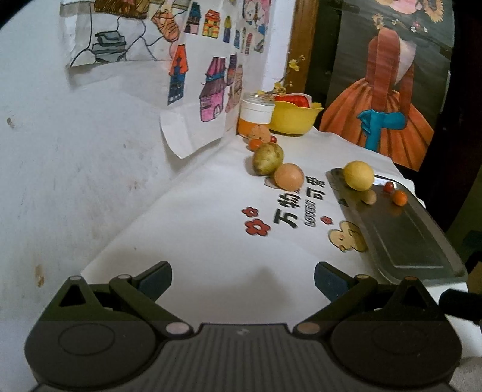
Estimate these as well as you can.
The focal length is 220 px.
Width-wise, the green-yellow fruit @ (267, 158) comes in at 2.1 inches.
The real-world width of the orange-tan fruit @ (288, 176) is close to 1.9 inches.
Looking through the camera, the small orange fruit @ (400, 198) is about 14.1 inches away.
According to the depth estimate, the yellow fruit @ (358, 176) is 14.6 inches from the camera.
